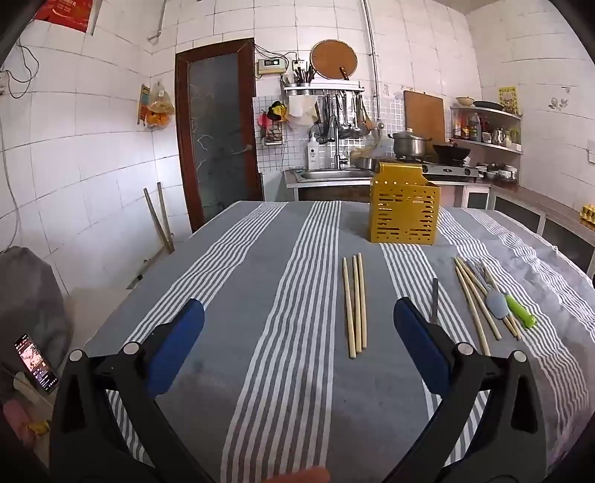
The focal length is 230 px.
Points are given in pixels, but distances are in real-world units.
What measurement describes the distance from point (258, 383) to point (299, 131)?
5.544 ft

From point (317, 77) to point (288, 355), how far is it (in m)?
1.804

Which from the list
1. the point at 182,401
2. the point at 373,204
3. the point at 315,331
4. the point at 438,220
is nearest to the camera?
the point at 182,401

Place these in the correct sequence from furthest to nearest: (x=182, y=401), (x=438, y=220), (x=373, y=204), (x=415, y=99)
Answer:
(x=415, y=99)
(x=438, y=220)
(x=373, y=204)
(x=182, y=401)

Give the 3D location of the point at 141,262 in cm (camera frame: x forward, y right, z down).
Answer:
(135.8, -110.7, 18.7)

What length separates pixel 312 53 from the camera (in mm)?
1340

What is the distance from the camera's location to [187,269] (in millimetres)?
393

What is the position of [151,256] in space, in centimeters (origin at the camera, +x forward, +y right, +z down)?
(149.8, -111.0, 14.9)

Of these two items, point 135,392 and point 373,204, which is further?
point 373,204

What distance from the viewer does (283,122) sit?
61.09 inches

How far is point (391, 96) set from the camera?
1515 mm

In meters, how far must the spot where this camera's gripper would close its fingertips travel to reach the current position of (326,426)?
0.133

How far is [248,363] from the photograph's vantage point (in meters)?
0.216

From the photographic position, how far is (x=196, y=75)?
1364mm

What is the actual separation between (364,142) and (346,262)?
59.51 inches

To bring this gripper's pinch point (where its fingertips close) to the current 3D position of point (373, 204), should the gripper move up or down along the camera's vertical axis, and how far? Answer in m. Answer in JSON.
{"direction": "up", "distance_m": 0.102}

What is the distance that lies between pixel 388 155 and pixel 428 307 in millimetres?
1616

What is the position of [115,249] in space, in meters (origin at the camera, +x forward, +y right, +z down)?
(1.069, -1.107, 0.078)

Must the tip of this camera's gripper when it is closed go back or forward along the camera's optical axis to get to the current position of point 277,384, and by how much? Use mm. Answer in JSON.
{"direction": "forward", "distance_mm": 62}

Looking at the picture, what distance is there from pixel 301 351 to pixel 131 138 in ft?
5.722

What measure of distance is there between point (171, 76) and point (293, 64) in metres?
0.994

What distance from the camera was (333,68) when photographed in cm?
140.0

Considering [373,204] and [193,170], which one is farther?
[193,170]

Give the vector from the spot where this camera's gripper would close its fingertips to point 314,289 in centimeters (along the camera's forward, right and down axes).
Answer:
(20.6, 2.7, 4.4)

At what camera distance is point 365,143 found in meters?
1.628

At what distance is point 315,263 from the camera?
1.334 feet

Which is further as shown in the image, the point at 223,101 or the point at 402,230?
the point at 223,101
